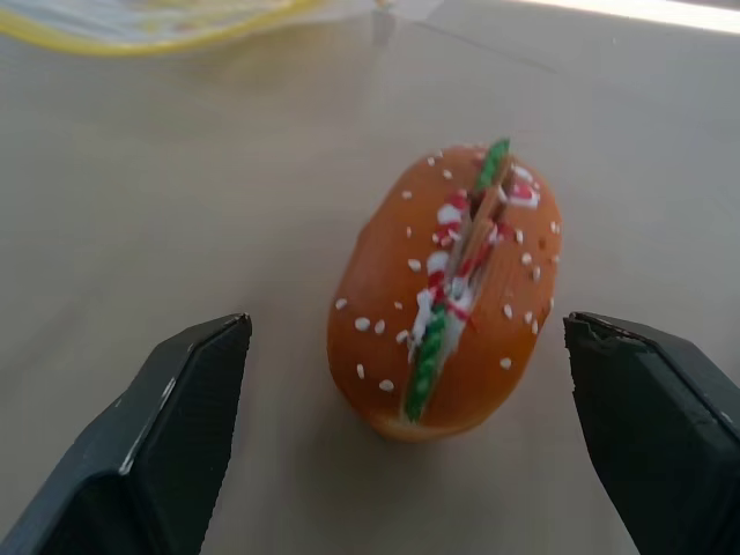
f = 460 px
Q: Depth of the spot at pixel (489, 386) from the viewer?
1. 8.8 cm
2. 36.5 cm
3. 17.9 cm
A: 1
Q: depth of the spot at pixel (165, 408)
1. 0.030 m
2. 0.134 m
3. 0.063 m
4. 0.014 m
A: 3
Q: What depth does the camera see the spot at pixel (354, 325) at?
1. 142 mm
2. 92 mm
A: 2
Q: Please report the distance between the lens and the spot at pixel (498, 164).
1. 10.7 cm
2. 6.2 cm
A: 1
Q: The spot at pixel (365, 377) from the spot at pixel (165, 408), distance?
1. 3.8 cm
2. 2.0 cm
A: 1
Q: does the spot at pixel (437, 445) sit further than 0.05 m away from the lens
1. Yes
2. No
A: 1
